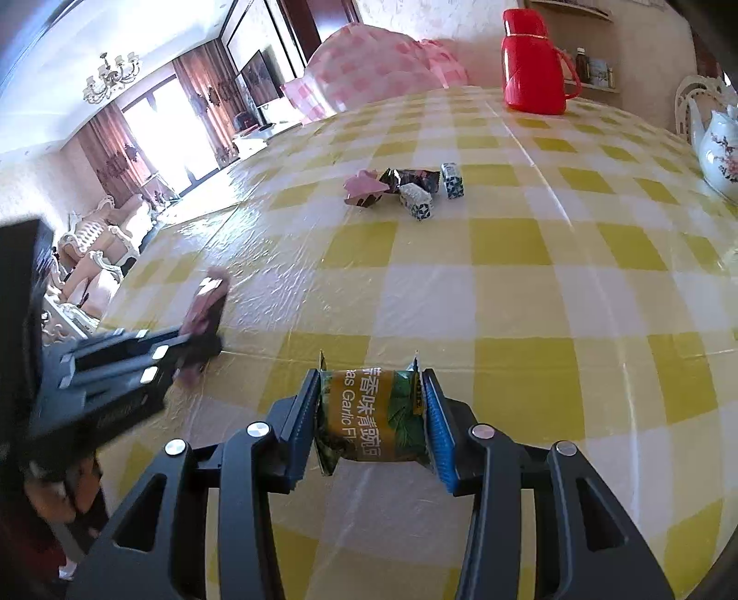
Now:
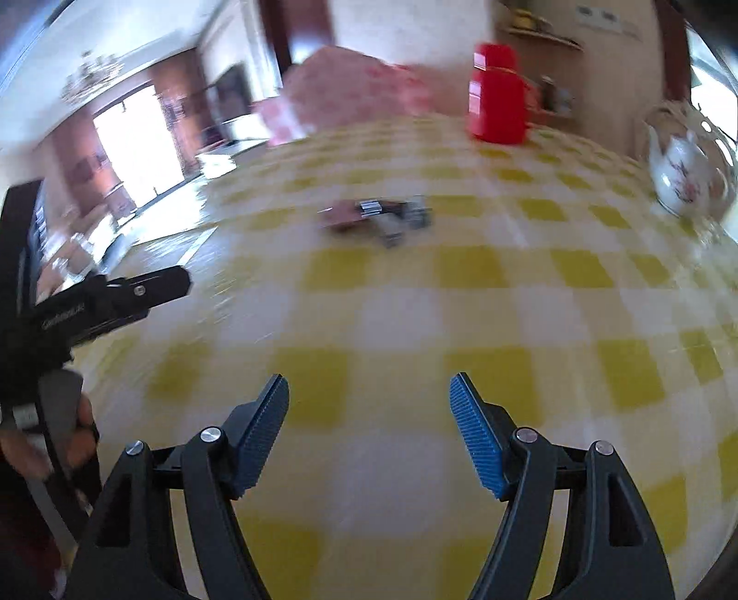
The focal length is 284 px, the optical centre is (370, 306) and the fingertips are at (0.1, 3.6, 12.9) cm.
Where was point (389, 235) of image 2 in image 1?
[419, 206]
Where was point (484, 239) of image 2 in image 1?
[523, 211]
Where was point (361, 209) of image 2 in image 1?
[389, 179]
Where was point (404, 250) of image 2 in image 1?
[435, 223]
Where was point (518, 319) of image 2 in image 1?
[562, 302]
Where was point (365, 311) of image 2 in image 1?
[390, 292]
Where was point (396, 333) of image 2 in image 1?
[424, 317]
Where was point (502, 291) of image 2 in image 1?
[543, 268]
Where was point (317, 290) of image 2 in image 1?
[341, 268]
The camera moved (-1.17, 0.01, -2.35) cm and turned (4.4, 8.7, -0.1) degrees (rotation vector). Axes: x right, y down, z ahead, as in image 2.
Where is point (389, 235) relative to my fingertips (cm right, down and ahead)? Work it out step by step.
Same point in image 1: (419, 206)
Lens distortion: too large to triangulate
Estimated depth ≈ 26.8 cm
Right of the camera ≈ 1.9 cm
Down from the camera ≈ -6.9 cm
From the fingertips = (right, down, depth) − fingertips = (1.9, -6.9, 26.8) − (0.1, 3.6, 12.9) = (1.8, -10.5, 13.9) cm
Between the fingers? no
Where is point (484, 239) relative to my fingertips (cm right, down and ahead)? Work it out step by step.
Same point in image 1: (523, 211)
Lens distortion: too large to triangulate
Estimated depth ≈ 25.4 cm
Right of the camera ≈ 11.0 cm
Down from the camera ≈ -6.4 cm
From the fingertips = (right, down, depth) − fingertips = (11.0, -6.4, 25.4) − (0.1, 3.6, 12.9) = (10.9, -10.0, 12.5) cm
Between the fingers? no
